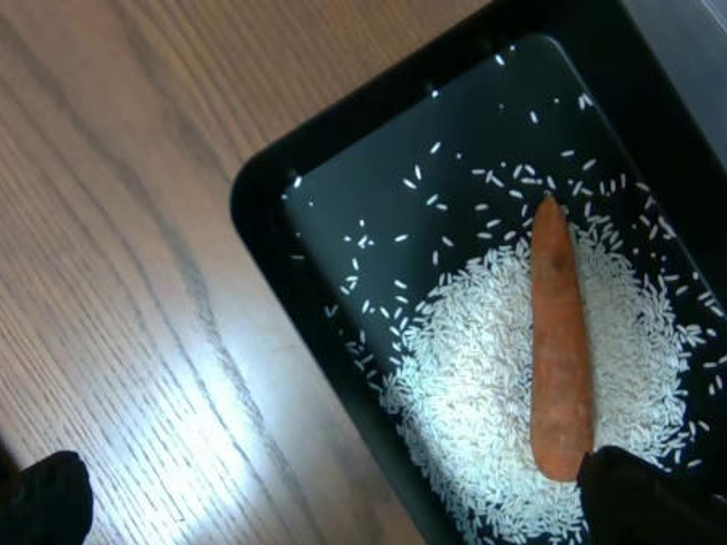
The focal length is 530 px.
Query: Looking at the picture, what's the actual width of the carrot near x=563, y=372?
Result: 23 mm
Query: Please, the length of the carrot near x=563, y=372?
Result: 124 mm
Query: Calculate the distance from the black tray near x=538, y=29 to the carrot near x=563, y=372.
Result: 161 mm
